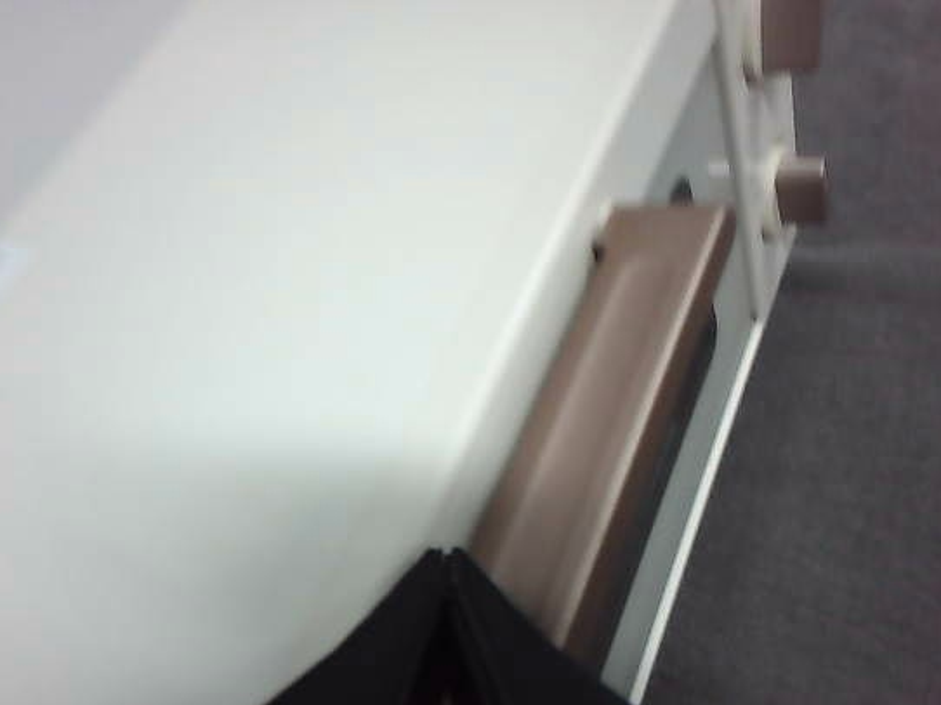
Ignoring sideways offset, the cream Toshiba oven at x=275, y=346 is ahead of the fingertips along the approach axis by 5.6 cm.
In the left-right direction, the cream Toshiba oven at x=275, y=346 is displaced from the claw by 3.6 cm to the left.
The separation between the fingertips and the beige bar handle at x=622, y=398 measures 5.6 cm.
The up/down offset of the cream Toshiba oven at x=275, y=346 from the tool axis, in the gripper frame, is 2.7 cm up.
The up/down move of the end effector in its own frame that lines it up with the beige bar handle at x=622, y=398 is 2.0 cm up.
